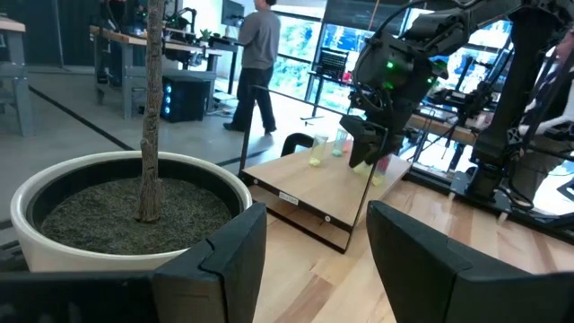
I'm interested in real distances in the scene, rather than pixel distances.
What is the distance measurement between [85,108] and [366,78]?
3532 mm

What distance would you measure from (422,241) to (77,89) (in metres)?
4.620

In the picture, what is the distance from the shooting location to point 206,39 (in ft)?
11.307

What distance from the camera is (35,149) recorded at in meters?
2.058

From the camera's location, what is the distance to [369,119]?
470 millimetres

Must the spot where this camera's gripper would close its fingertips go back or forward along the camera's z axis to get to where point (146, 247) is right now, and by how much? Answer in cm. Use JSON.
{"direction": "forward", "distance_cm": 5.7}

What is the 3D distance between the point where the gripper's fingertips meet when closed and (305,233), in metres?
0.321

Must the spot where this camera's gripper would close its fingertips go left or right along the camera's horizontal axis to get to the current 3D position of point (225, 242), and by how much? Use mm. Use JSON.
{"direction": "left", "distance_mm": 26}

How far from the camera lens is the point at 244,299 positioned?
7.5 centimetres

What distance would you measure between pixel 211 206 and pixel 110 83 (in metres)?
3.888

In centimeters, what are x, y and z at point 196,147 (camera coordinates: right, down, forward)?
(-86.0, -15.7, 268.3)

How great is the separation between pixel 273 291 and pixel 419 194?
0.487m

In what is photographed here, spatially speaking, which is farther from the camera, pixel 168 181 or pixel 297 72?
pixel 297 72

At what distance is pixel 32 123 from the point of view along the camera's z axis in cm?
244.5

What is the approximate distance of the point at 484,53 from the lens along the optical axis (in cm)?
353.7

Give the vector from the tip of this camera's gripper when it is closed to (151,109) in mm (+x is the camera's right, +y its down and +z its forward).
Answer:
(-90, -51, 57)

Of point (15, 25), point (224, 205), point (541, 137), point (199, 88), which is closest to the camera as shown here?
point (224, 205)

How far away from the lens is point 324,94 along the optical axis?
13.723 feet

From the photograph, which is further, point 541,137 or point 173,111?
point 173,111

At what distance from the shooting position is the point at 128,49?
9.561 feet

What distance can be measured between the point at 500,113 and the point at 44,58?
15.868 ft

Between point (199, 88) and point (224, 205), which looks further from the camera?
point (199, 88)

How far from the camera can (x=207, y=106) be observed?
3.563m

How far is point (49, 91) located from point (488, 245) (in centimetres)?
432.5

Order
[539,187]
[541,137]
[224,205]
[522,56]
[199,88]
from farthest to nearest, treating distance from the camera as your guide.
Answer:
[199,88] > [539,187] > [541,137] > [522,56] > [224,205]

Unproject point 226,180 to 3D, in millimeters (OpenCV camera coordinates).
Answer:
(-49, 13, 225)

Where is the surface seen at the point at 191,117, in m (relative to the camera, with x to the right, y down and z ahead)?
(-1.138, -0.550, 3.356)
